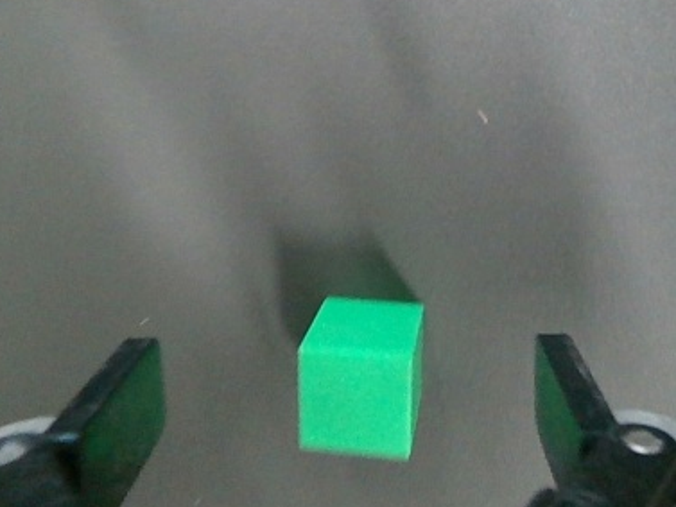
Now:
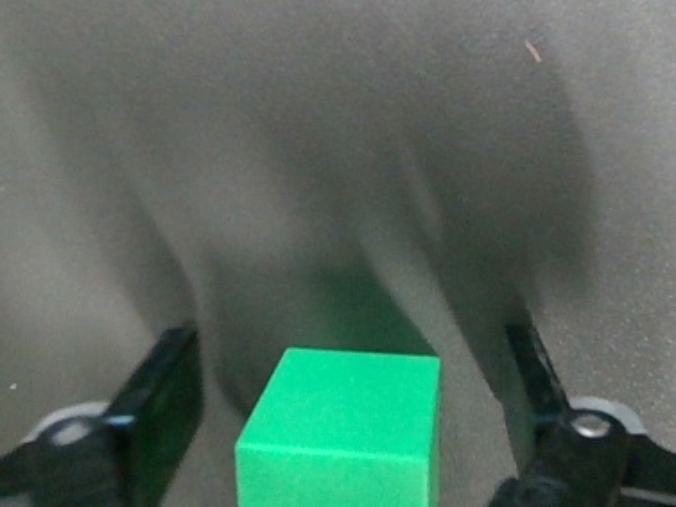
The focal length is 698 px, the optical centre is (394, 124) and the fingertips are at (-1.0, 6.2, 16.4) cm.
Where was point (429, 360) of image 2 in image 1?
[417, 306]
